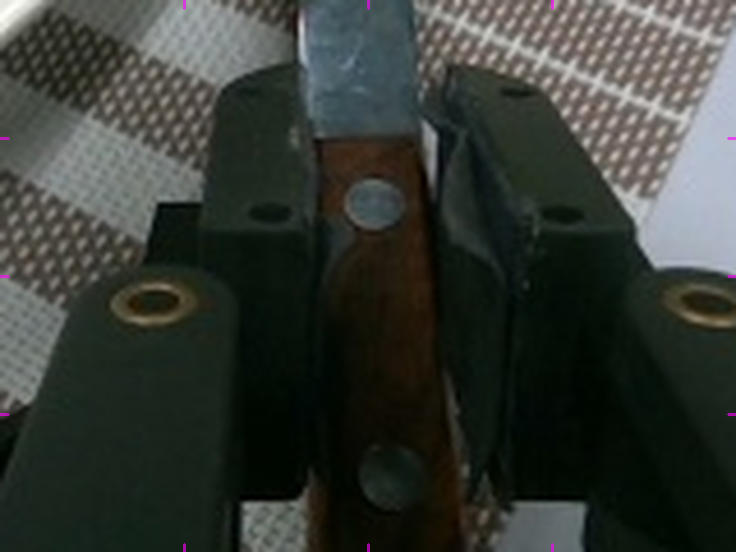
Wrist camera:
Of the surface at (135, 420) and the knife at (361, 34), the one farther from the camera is the knife at (361, 34).
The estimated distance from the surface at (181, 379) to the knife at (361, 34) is 53 millimeters.
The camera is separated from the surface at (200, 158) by 121 millimeters.
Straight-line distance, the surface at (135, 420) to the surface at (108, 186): 61 millimeters.
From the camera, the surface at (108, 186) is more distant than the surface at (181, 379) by 52 millimeters.
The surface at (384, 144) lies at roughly 102 millimeters from the camera.
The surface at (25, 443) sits 62 millimeters from the camera.
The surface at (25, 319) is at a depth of 114 millimeters.
